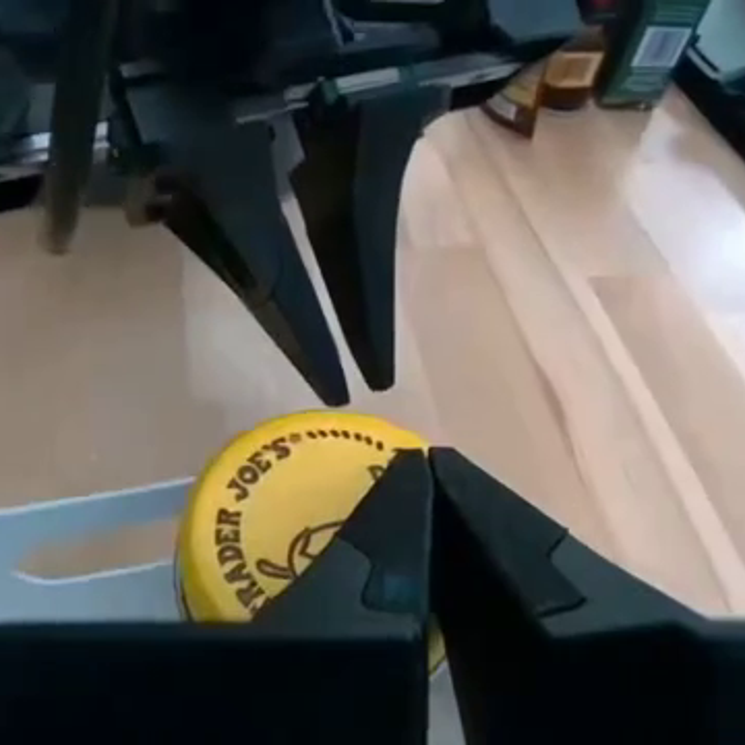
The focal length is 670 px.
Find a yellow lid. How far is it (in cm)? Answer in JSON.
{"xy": [286, 479], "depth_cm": 10.7}
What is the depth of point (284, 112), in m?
0.168
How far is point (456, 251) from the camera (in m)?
0.312
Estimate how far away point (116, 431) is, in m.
0.234
